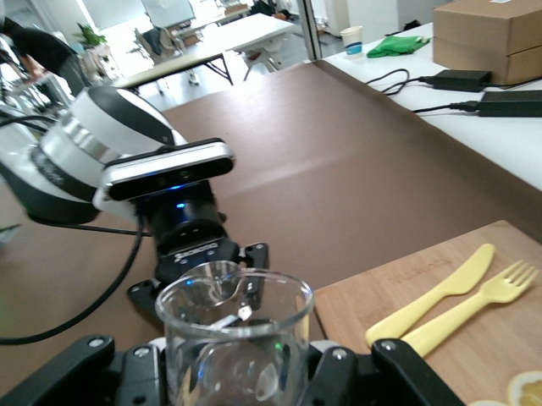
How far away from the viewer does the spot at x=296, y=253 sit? 17.5 inches
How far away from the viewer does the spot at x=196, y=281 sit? 5.5 inches
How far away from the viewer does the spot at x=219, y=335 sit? 4.1 inches
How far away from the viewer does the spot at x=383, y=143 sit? 24.2 inches
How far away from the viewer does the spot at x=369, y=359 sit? 4.6 inches
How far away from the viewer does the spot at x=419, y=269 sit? 13.8 inches
